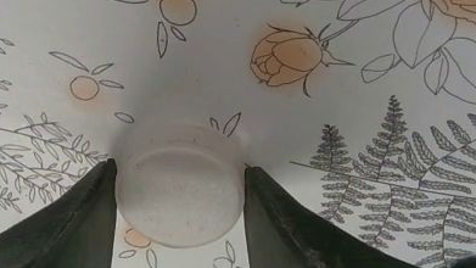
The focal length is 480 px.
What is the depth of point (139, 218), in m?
0.145
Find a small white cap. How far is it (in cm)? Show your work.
Position in the image: (179, 180)
Edges: (180, 124), (180, 246)
Apparent size = 246 − 124 = 122 px
Real size ≈ 3.8 cm
Depth = focal length × real size ÷ apparent size = 480 × 3.8 ÷ 122 = 15.0 cm
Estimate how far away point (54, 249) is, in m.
0.081
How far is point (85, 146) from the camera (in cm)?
15.0
